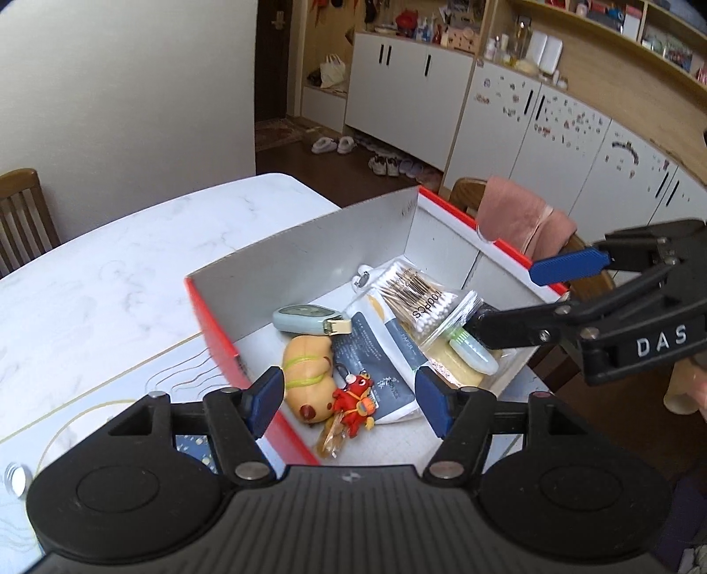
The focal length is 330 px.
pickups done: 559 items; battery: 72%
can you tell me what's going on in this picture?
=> a black gripper with blue-tipped fingers is held over an open box of small odds and ends on a marble-pattern table, with white cabinets and shoes in the background.
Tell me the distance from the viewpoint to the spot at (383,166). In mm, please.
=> 2205
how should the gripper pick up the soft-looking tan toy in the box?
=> gently, around its middle
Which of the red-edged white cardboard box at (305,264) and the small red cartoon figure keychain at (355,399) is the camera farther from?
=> red-edged white cardboard box
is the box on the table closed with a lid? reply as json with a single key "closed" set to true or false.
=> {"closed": false}
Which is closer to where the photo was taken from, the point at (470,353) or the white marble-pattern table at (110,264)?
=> point at (470,353)
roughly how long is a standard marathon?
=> a marathon is about 42.2 kilometres, or 26.2 miles, long.
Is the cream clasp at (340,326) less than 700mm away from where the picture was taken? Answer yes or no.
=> Yes.
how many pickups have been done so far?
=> 559 items have been picked up so far.
